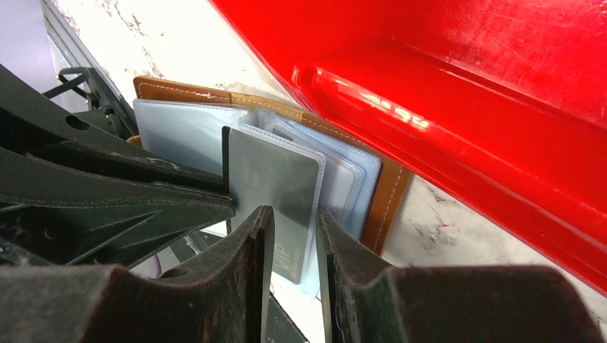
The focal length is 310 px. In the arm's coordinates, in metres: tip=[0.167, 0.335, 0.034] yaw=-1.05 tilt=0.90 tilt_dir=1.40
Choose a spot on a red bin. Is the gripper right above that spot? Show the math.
Red bin: pixel (465, 107)
Where the gripper would land: (301, 209)
Offset right in the picture ≈ 0.073 m
Offset up in the picture ≈ 0.057 m
Picture right, in the arm's axes = (cos(yaw), sin(yaw)) = (cos(-1.05), sin(-1.05)) = (0.498, -0.867)
Picture up, in the arm's axes = (-sin(yaw), cos(yaw)) = (0.867, 0.498)
Move = offset right × picture right + offset up × picture up = 0.073 × (0.498, -0.867) + 0.057 × (0.867, 0.498) = (0.086, -0.035) m
New position = tip + move = (0.167, 0.335) + (0.086, -0.035) = (0.253, 0.300) m
Distance to move = √(0.086² + (-0.035)²) = 0.093 m
Lined up (within 0.02 m)? 0.093 ≥ 0.02, so no
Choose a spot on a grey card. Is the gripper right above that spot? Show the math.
Grey card: pixel (275, 179)
Where the gripper would land: (301, 209)
Offset right in the picture ≈ -0.012 m
Offset up in the picture ≈ 0.014 m
Picture right, in the arm's axes = (cos(yaw), sin(yaw)) = (cos(-1.05), sin(-1.05)) = (0.498, -0.867)
Picture up, in the arm's axes = (-sin(yaw), cos(yaw)) = (0.867, 0.498)
Move = offset right × picture right + offset up × picture up = -0.012 × (0.498, -0.867) + 0.014 × (0.867, 0.498) = (0.006, 0.017) m
New position = tip + move = (0.167, 0.335) + (0.006, 0.017) = (0.173, 0.352) m
Distance to move = √(0.006² + 0.017²) = 0.018 m
Lined up (within 0.02 m)? 0.018 < 0.02, so yes
